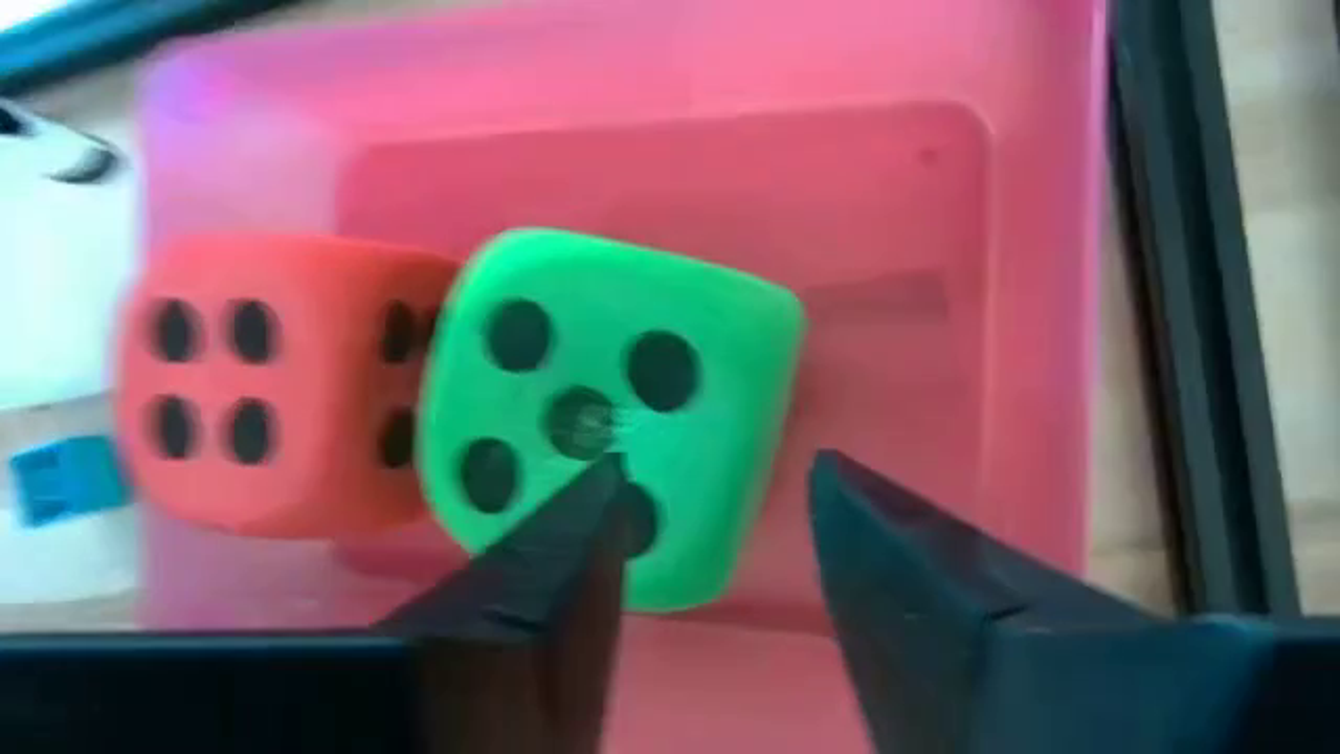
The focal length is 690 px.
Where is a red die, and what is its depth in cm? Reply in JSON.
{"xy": [277, 323], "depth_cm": 16.8}
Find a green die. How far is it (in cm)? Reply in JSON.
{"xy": [616, 346], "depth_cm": 14.8}
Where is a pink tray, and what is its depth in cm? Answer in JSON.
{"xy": [844, 145], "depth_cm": 20.6}
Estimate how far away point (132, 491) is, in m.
0.292
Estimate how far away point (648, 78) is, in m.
0.204
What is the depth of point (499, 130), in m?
0.232
